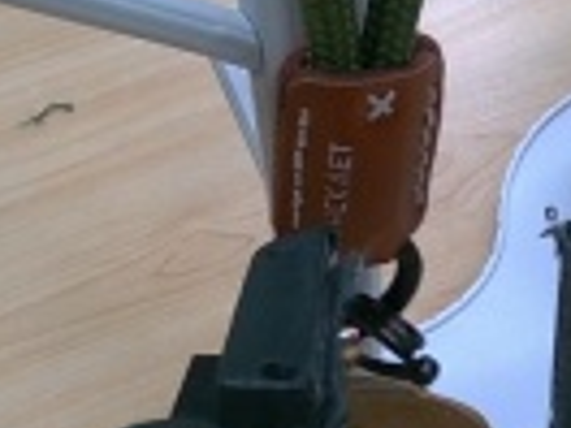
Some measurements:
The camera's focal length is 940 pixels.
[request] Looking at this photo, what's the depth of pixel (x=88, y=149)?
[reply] Looks like 32.7 cm.
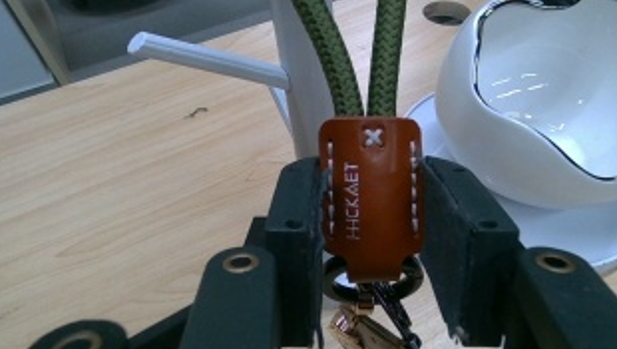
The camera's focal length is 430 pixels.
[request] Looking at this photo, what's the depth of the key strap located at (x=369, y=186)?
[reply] Looks like 9.6 cm.
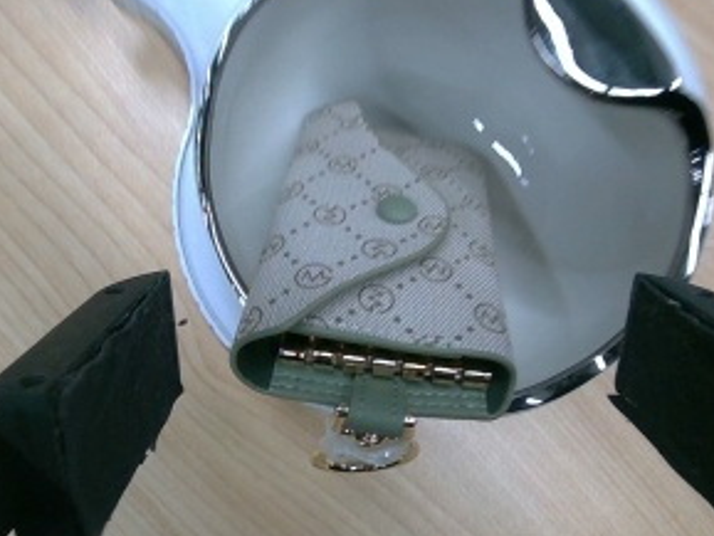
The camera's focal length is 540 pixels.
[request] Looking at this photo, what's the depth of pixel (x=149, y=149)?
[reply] Looks like 21.5 cm.
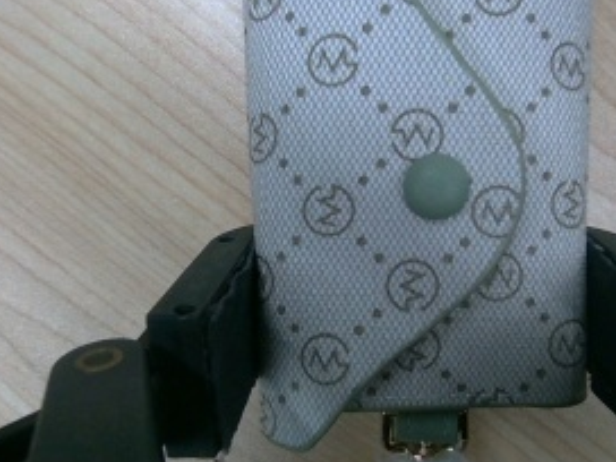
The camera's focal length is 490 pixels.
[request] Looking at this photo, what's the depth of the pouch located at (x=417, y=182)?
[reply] Looks like 7.3 cm.
